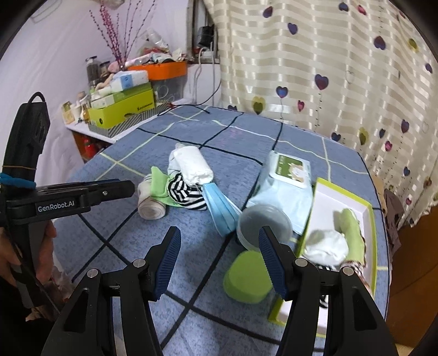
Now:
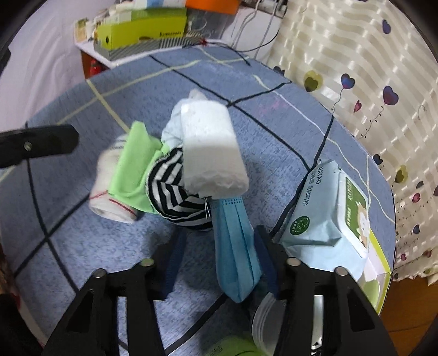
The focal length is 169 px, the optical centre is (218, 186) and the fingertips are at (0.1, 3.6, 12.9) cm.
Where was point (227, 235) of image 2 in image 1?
[214, 204]
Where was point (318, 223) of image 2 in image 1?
[263, 182]
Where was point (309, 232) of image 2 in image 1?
[260, 188]
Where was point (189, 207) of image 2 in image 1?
[192, 197]
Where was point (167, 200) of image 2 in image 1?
[179, 197]
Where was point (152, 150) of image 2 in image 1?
[165, 177]
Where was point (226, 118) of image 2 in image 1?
[201, 154]
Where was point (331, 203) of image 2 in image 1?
[268, 169]
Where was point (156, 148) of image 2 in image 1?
[167, 177]
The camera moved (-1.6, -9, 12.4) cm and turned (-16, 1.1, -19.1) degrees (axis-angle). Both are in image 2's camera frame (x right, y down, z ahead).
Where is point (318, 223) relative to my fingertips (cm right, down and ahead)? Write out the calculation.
Match in image 1: (263, 182)
Lens distortion: too large to triangulate
Depth ≈ 13.5 cm
Right of the camera ≈ 9.3 cm
Down from the camera ≈ 3.4 cm
Offset = (right, down, depth) - fingertips = (9.3, 3.4, 13.5) - (0.1, 3.6, 12.9) = (9.2, -0.2, 0.6) cm
If I closed now, would that point be between the fingertips? no
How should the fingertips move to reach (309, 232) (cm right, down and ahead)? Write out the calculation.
Match in image 1: (260, 188)
Lens distortion: too large to triangulate
Depth ≈ 13.6 cm
Right of the camera ≈ 8.4 cm
Down from the camera ≈ 4.3 cm
Offset = (right, down, depth) - fingertips = (8.4, 4.3, 13.6) - (0.1, 3.6, 12.9) = (8.3, 0.7, 0.7) cm
If I closed now, would that point be between the fingertips? no
